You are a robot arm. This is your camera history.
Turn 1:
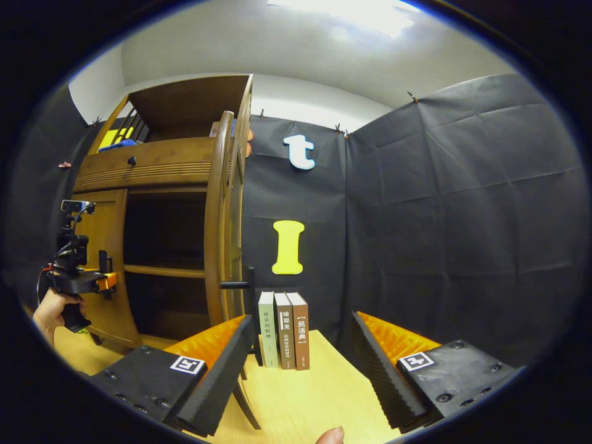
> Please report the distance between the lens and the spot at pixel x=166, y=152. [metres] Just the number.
0.41
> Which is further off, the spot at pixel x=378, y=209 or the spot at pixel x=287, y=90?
spot at pixel x=287, y=90
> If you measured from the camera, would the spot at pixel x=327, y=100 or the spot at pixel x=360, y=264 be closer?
spot at pixel x=360, y=264
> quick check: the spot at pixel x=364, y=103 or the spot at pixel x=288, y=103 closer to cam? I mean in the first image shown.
spot at pixel x=288, y=103
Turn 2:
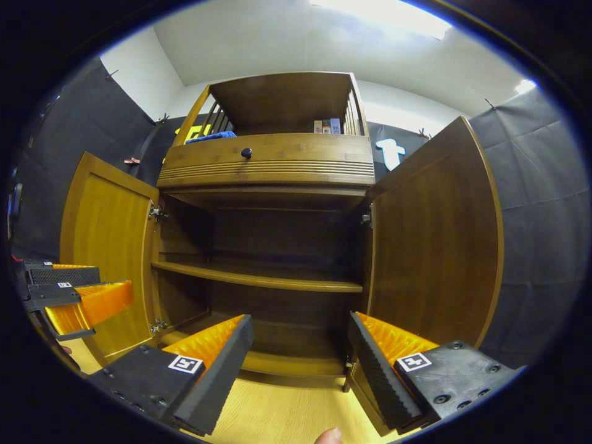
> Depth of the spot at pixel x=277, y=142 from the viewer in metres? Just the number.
0.44
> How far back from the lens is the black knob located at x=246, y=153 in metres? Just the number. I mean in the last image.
0.42
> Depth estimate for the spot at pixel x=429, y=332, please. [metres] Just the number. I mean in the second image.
0.15
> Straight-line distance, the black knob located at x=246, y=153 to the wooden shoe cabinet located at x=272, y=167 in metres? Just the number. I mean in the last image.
0.07
